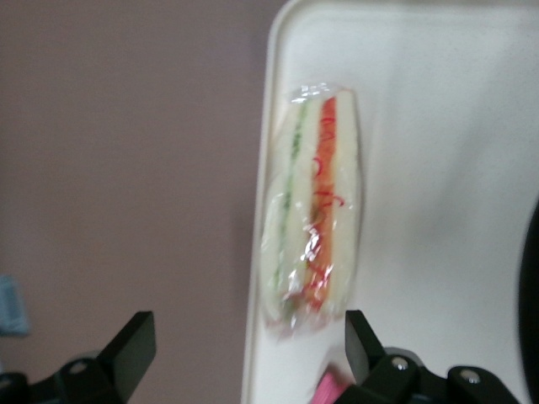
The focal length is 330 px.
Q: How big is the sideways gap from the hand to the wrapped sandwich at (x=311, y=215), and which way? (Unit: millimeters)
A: Right: 37 mm.
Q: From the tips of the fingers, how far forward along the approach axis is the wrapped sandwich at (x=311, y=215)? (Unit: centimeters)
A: Around 8.7 cm.
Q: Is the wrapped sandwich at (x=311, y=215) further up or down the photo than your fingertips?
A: Up.
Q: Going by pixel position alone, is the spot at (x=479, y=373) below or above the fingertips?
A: Below.
